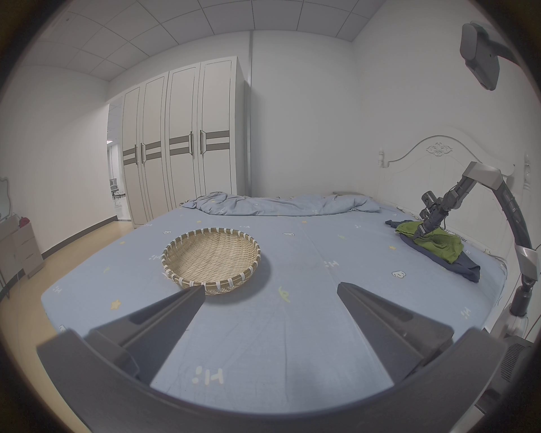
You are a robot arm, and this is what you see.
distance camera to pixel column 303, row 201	1.053 meters
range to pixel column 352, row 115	1.573 meters
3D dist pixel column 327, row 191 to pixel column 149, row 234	1.974 meters
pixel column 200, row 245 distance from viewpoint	0.488 meters
